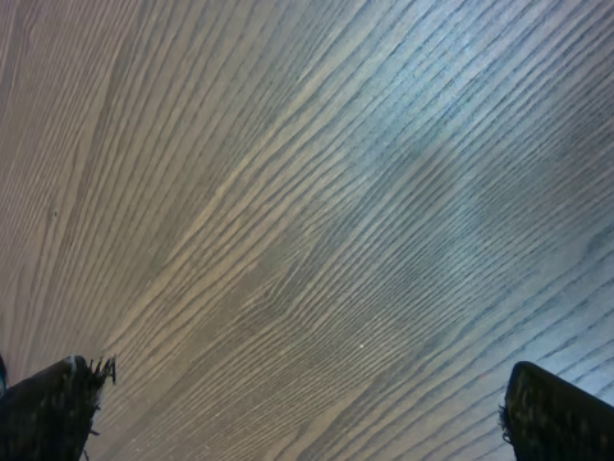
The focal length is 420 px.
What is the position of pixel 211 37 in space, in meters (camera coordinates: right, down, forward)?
(-0.059, -0.119, 0.256)

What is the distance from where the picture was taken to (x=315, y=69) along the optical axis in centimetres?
23.3

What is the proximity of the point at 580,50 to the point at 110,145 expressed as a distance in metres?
0.304

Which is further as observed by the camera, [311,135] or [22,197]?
[22,197]

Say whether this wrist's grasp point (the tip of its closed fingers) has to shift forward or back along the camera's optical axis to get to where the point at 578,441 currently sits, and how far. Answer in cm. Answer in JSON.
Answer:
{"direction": "back", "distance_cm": 2.2}

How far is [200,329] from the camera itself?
330mm

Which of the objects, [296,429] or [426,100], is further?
[296,429]

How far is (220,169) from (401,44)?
0.452 feet

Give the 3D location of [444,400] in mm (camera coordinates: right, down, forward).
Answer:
(85, 104, 255)

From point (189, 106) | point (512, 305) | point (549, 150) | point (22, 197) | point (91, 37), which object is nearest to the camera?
point (549, 150)

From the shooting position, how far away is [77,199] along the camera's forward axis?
13.83 inches

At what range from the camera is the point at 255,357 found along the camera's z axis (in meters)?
0.313

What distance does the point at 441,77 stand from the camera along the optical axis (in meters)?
0.207

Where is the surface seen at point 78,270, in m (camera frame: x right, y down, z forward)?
(-0.209, 0.037, 0.377)

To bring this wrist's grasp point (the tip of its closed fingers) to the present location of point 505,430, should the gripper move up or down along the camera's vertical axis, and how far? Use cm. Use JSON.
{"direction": "down", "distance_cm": 8.4}

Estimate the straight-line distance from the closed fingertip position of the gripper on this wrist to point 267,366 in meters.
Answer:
0.227

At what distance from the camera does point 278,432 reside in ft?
1.062

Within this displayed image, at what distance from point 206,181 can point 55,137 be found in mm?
156

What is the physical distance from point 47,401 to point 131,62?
27.0 cm

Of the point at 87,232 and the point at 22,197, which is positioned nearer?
the point at 87,232

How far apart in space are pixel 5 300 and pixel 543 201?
1.689 ft

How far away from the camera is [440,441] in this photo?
0.264 metres

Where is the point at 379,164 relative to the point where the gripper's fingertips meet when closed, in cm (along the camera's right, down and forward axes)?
(4.1, -7.1, 13.8)

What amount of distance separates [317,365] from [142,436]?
0.757 ft

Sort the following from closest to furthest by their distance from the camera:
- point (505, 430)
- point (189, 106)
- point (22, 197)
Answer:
point (505, 430) → point (189, 106) → point (22, 197)

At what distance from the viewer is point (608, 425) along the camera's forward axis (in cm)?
6.7

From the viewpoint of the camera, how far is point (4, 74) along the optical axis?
35.0cm
